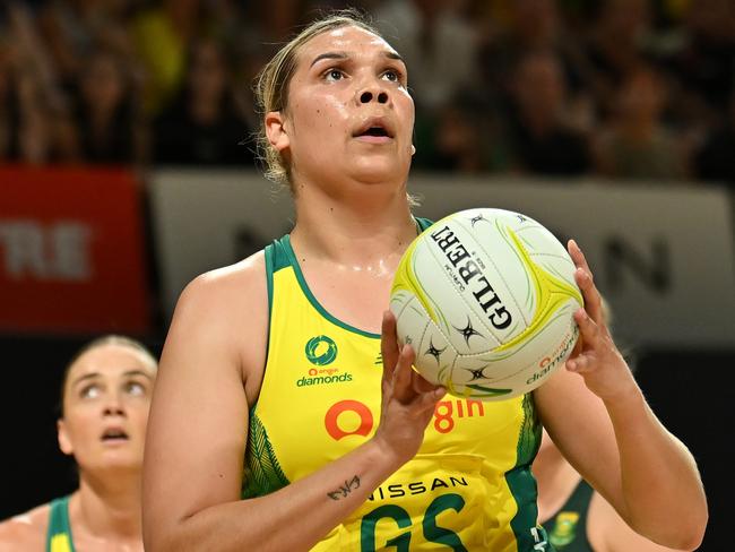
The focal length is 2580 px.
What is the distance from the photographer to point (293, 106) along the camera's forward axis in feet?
17.6

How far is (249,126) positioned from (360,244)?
6.52m

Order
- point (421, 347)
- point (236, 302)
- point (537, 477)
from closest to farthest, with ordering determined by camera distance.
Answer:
1. point (421, 347)
2. point (236, 302)
3. point (537, 477)

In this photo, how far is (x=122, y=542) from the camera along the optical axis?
8.01 metres

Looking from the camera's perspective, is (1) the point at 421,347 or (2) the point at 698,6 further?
(2) the point at 698,6

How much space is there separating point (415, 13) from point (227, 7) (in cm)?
129

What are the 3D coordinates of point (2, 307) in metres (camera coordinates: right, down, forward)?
(-1.49, 0.13, 10.52)

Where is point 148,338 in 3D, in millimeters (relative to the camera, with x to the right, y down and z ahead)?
(-883, 253, 10414)

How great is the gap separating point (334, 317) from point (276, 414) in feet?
0.87

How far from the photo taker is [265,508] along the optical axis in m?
4.39

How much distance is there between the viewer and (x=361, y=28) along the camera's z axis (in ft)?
17.8

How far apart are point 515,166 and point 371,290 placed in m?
8.15

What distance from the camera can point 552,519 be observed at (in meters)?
7.65

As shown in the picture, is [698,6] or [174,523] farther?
[698,6]

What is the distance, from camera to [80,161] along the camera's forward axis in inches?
447

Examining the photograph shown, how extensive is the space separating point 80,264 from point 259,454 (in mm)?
6032

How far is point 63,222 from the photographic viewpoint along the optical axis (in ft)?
35.4

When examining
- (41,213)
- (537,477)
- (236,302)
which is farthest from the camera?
(41,213)

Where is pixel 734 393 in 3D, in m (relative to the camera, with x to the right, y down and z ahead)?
(1.65, 0.53, 11.59)

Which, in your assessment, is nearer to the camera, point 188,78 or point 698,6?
point 188,78

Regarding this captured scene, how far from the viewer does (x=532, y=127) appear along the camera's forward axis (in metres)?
13.4

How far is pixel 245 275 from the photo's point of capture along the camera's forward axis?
511 cm

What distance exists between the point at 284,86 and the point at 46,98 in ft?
19.2
